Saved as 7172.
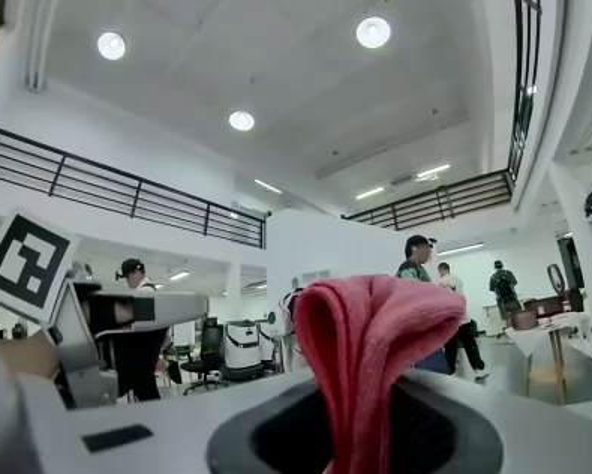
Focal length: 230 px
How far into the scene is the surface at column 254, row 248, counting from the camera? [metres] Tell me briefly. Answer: The camera is 5.45 meters from the surface at column 254, row 248.
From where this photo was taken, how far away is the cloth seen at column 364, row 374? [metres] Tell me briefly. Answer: I'd say 0.07 meters.
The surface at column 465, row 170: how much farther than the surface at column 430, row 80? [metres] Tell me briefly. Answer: 1.45 meters more distance.
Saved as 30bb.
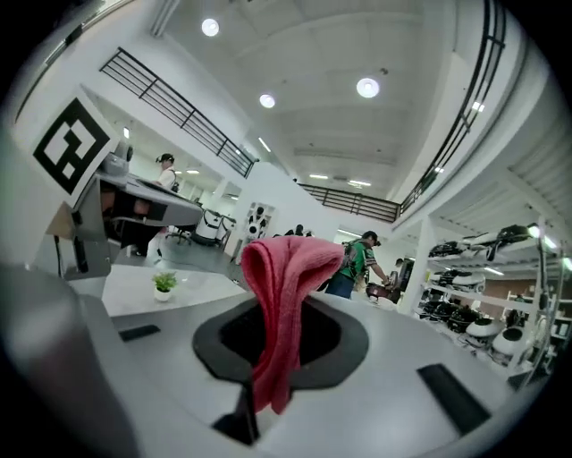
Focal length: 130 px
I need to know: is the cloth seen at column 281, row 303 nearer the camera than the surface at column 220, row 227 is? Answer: yes
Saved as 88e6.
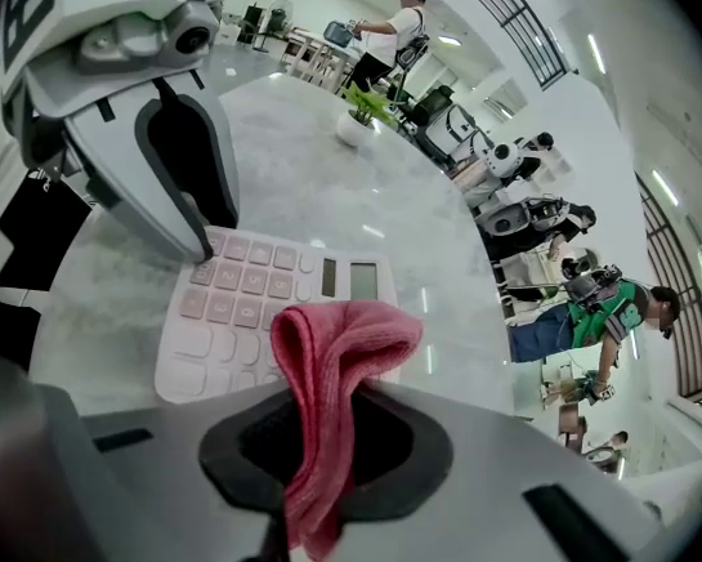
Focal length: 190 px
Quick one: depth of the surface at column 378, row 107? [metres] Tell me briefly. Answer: The camera is 0.23 meters from the surface at column 378, row 107.
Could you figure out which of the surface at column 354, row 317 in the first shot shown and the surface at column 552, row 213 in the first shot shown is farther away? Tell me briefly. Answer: Looks like the surface at column 552, row 213 in the first shot shown.
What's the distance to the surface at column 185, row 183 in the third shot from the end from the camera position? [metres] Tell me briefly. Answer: The depth is 4.69 meters.
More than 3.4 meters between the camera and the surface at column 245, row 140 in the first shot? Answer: yes
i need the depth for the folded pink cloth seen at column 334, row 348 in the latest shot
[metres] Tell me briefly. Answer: About 0.09 meters from the camera.
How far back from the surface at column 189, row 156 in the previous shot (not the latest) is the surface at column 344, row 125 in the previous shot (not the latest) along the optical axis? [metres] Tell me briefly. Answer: It's 0.79 meters farther away.
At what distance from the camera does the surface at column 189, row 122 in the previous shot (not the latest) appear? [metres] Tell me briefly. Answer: Approximately 2.88 meters.
